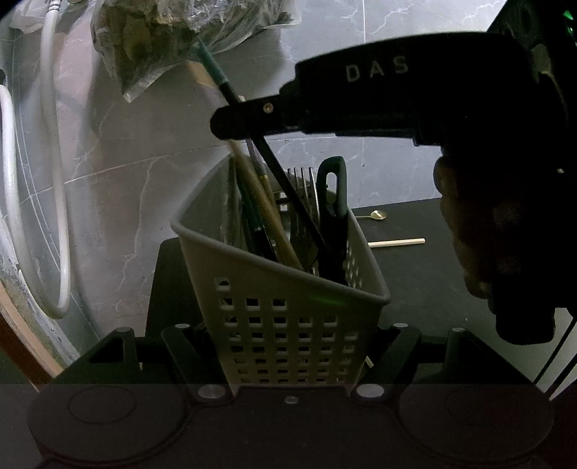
Please identify which of the black tabletop at x=415, y=281 and the small gold spoon at x=375, y=215 is nearest the camera.
Options: the black tabletop | the small gold spoon
-> the black tabletop
Compute the depth of the spot at x=104, y=238 in camera coordinates.
Options: 23 centimetres | 39 centimetres
-> 39 centimetres
Looking at this photo, is the loose light stick at x=397, y=242 farther from the camera than the pale perforated utensil basket at x=289, y=307?
Options: No | Yes
-> Yes
please estimate depth for the spot at x=80, y=163
Options: 31 centimetres | 18 centimetres
-> 31 centimetres
Camera-to-spot at x=168, y=58 range?
Options: 39 centimetres | 21 centimetres | 11 centimetres | 6 centimetres
-> 21 centimetres
Check whether the spot at x=192, y=182 lies at a greater depth than the spot at x=134, y=96.
Options: No | Yes
-> Yes
How far is the pale perforated utensil basket at x=289, y=307 located from the spot at x=168, y=58?
Options: 8 centimetres | 12 centimetres | 18 centimetres | 27 centimetres
-> 27 centimetres
